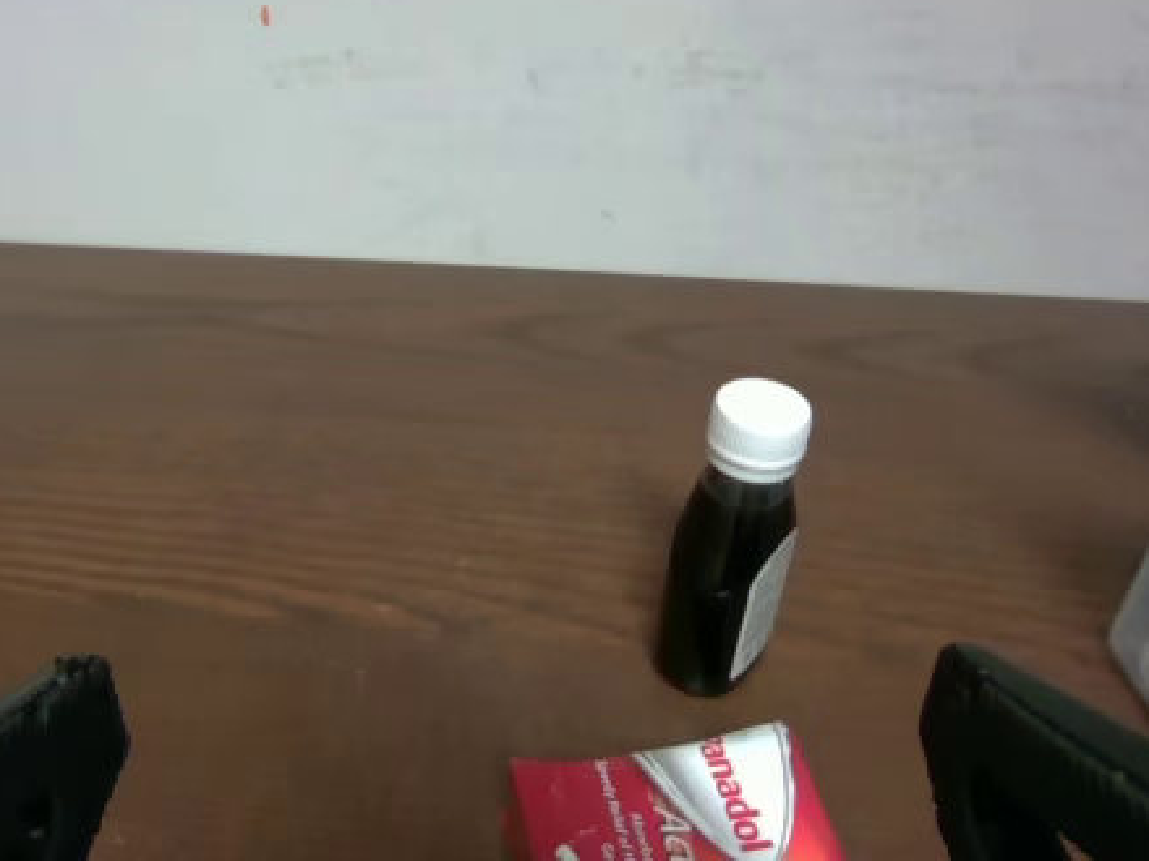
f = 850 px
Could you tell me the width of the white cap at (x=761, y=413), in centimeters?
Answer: 2.9
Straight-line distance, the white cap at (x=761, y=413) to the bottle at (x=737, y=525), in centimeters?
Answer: 3.8
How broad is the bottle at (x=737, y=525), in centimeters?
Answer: 3.8
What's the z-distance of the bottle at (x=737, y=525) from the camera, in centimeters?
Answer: 26.7
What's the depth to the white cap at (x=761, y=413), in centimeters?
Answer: 25.6
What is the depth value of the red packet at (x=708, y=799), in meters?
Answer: 0.229
